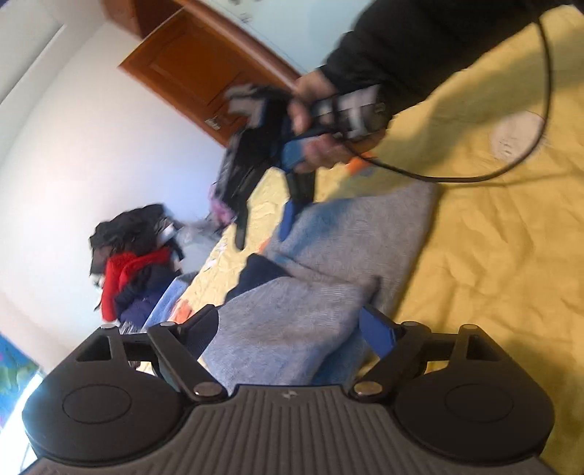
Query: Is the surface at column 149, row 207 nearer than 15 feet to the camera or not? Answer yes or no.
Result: Yes.
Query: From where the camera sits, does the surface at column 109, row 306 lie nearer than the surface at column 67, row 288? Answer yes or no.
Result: Yes.
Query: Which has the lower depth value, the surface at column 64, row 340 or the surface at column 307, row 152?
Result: surface at column 307, row 152
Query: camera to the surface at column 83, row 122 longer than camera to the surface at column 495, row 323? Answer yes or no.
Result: Yes.
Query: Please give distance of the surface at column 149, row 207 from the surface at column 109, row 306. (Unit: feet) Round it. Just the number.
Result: 3
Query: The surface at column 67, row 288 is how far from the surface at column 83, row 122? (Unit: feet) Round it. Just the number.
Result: 5
